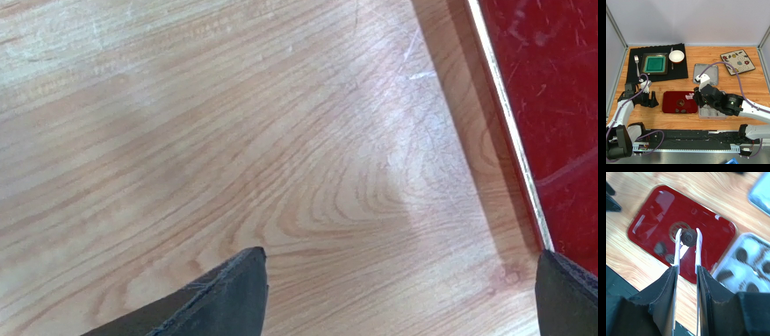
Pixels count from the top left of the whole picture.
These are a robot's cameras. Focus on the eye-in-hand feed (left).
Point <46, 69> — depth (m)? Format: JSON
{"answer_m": 0.160}
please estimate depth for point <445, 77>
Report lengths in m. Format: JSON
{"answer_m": 0.178}
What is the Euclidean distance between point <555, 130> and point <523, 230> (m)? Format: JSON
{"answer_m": 0.037}
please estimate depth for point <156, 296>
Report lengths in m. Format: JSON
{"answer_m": 0.174}
